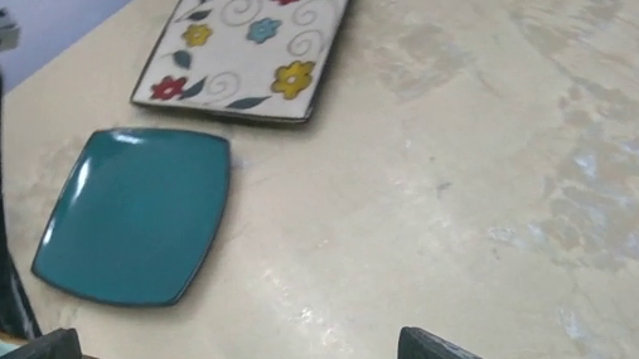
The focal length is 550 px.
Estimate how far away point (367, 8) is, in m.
0.58
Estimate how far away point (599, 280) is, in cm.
38.7
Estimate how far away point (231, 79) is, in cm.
57.8
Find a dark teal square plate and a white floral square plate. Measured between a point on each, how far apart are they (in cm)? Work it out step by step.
Dark teal square plate: at (132, 227), depth ≈ 52.1 cm
White floral square plate: at (236, 63), depth ≈ 59.0 cm
Gap across the image ≈ 19.8 cm
Depth gap = 59.0 - 52.1 = 6.9 cm
Distance = √(gap across the image² + depth gap²) = √(19.8² + 6.9²) = 21.0 cm
